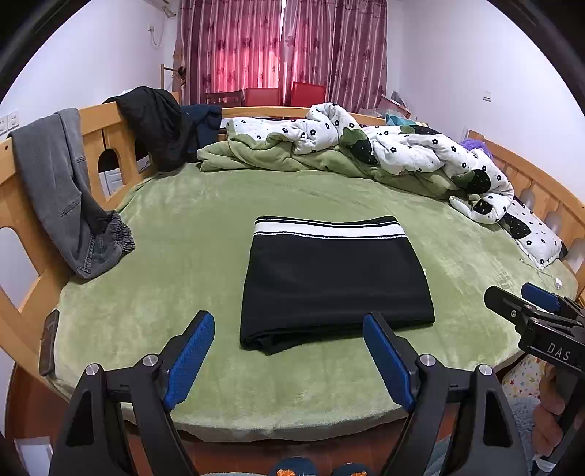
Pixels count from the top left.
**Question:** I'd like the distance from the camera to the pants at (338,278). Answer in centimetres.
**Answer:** 37.6 cm

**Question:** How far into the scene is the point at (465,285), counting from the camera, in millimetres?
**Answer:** 418 mm

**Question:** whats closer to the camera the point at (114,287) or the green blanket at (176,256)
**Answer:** The point at (114,287)

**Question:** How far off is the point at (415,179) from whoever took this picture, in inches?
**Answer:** 32.3 in

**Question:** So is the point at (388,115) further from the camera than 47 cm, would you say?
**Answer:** Yep

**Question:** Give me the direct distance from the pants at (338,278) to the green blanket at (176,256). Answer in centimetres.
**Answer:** 34.2 cm

